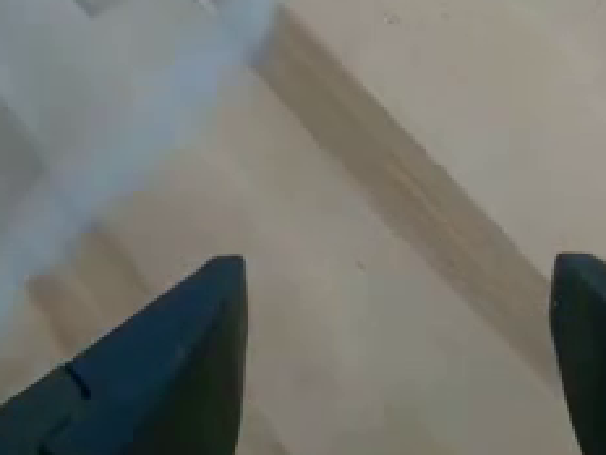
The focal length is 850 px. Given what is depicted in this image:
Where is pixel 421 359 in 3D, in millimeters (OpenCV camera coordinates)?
(28, 31, 201)

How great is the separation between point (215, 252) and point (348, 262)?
1.31 inches

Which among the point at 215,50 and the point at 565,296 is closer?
the point at 565,296

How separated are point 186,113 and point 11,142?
0.05 metres

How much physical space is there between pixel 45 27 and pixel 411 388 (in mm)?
141

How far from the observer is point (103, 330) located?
21.1 centimetres

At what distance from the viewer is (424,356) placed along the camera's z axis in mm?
201

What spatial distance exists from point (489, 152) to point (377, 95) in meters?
0.03

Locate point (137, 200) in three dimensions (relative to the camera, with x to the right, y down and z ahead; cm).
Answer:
(-4.2, -0.7, 22.0)

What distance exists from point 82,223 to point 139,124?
30 mm

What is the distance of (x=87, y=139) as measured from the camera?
227 mm

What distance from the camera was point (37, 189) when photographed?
0.734 feet

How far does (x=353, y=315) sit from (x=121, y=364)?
0.13 m

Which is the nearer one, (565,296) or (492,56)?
(565,296)

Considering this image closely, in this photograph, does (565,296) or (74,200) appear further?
(74,200)

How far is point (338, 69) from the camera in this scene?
22.5cm

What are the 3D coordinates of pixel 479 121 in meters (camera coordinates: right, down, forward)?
(0.046, -0.028, 0.217)

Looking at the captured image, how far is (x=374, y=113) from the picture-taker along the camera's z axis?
22.0cm

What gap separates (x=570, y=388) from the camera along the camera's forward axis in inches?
3.96

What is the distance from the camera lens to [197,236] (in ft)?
0.71

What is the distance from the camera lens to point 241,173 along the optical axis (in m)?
0.22
